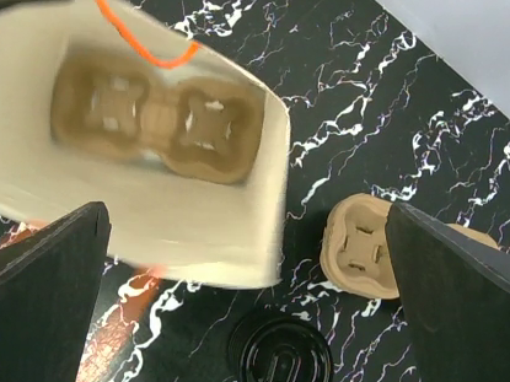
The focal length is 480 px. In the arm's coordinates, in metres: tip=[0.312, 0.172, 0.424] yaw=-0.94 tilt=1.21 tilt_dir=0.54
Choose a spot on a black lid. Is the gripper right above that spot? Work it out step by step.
Black lid: pixel (280, 354)
Where the gripper would land: (163, 285)
Gap right in the picture ~ 0.110 m
Gap up in the picture ~ -0.068 m
Picture right, in the arm's axes = (cos(yaw), sin(yaw)) = (cos(-0.94), sin(-0.94)) = (0.590, -0.808)
Picture up, in the arm's axes = (-sin(yaw), cos(yaw)) = (0.808, 0.590)
Move = gap right * picture right + gap up * picture up = 0.110 * (0.590, -0.808) + (-0.068) * (0.808, 0.590) = (0.010, -0.129) m
New position = tip + move = (0.312, 0.172) + (0.010, -0.129) = (0.322, 0.043) m
Length of the move = sqrt(0.010**2 + (-0.129)**2) = 0.129 m
Lined up (within 0.02 m)? 0.129 >= 0.02, so no
